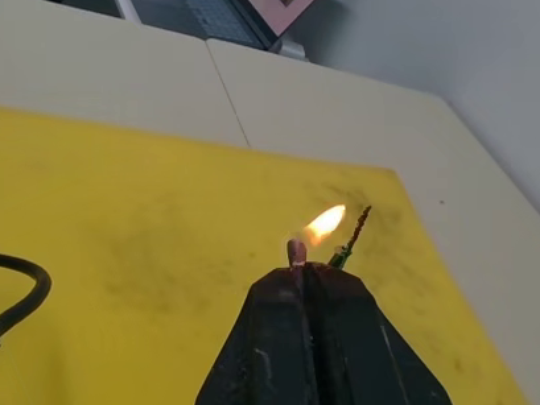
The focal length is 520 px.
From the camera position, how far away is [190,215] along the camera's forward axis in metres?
0.359

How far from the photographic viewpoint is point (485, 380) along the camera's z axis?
36.6 centimetres

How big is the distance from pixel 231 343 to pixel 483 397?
0.342m

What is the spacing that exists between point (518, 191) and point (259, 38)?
0.625 meters

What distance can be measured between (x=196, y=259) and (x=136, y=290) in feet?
0.165

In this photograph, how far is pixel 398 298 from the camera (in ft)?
1.284

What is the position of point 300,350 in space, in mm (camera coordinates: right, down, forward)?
(4, 20, 69)

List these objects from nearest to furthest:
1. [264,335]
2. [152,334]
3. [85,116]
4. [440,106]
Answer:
[264,335] → [152,334] → [85,116] → [440,106]

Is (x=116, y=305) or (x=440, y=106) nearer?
(x=116, y=305)

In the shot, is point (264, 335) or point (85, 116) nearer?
point (264, 335)

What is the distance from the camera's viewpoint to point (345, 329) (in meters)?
0.073

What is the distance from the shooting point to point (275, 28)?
1.065 m

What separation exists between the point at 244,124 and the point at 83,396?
0.325m

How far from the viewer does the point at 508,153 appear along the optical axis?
2.392 ft

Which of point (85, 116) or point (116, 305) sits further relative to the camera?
point (85, 116)

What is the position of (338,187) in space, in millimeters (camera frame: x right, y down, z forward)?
(63, -13, 472)

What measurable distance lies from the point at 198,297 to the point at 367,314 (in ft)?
0.797

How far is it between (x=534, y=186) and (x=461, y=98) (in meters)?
0.196

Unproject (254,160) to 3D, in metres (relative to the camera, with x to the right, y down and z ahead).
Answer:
(-0.014, -0.036, 0.445)

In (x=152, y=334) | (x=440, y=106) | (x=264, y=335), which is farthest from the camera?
(x=440, y=106)

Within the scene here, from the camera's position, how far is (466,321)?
408mm

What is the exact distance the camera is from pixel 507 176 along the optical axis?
28.36 inches

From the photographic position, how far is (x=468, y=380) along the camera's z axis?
14.11 inches
